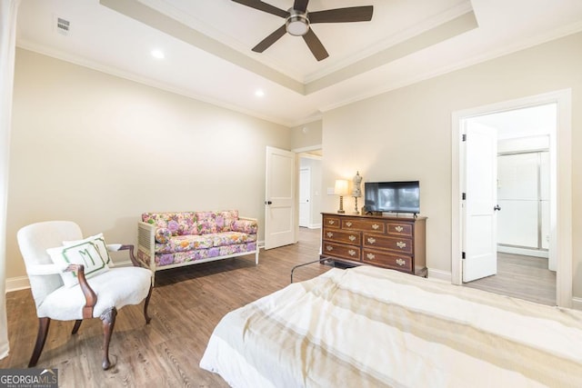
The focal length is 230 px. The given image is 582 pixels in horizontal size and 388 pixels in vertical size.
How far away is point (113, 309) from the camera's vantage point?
158 centimetres

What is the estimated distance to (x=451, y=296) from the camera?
1.26m

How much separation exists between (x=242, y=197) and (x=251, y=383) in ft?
13.0

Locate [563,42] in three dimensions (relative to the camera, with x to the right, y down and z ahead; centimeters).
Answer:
(273, -152, 236)

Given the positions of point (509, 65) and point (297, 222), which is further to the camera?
point (297, 222)

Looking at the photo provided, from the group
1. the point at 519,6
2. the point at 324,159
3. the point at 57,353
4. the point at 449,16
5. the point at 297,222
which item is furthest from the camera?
the point at 297,222

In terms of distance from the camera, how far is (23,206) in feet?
8.84

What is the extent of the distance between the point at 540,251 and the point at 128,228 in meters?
7.07

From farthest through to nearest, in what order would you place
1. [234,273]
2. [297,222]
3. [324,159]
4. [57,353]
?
1. [297,222]
2. [324,159]
3. [234,273]
4. [57,353]

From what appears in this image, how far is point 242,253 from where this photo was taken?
3.63m

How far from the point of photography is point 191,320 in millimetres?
2115

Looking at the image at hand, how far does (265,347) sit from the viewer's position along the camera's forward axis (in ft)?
2.88

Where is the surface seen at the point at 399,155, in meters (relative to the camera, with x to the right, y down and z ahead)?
(1.60, -0.56, 3.45)

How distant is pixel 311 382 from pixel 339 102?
4194mm

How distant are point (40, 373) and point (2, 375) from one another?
153 millimetres

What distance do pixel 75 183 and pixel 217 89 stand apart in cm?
237

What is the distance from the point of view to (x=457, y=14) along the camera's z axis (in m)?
2.45

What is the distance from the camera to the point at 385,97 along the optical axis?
11.9 ft

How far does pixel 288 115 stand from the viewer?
16.6 ft

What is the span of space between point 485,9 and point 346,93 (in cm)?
193

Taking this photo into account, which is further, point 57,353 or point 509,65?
point 509,65

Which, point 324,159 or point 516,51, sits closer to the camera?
point 516,51

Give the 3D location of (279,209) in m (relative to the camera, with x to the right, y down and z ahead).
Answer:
(-0.25, 0.34, 5.10)
